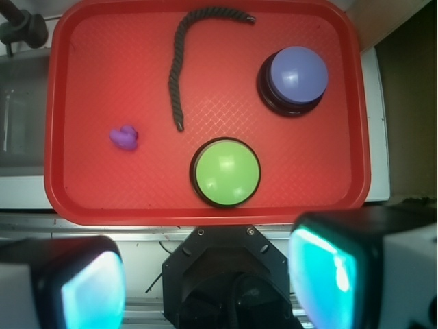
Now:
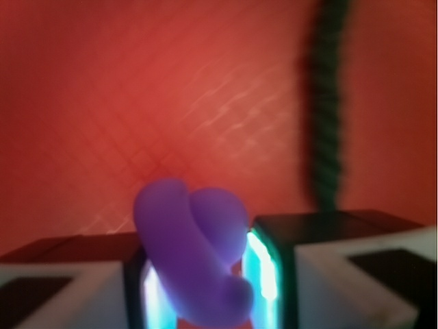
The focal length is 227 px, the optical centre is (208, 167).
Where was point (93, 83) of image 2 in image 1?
[110, 97]
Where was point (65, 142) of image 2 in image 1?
[102, 115]
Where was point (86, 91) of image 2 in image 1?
[108, 99]
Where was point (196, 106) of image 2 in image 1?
[141, 100]
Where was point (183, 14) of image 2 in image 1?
[135, 74]
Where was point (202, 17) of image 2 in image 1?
[141, 74]
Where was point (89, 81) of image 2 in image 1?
[109, 96]
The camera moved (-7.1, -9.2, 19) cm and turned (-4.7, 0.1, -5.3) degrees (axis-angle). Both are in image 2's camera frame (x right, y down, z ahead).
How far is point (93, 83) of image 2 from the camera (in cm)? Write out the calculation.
Match in image 1: (110, 97)
Lens distortion: small
With the camera's turn undone = (110, 97) rotated by (4.7, -0.1, 5.3) degrees = (114, 67)
Parallax in x = 114 - 93 = 21 px
Pixels from centre = 114 - 208 = -94 px
Depth = (focal length * move right - pixels from centre * move ahead) / parallax = (227 * (-7.1) - (-94) * 19) / 21 = (-1611.7 - (-1786)) / 21 = 174.3 / 21 = 8.3 cm
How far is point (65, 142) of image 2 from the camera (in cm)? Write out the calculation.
Match in image 1: (102, 115)
Lens distortion: too large to triangulate
Depth: about 8.5 cm
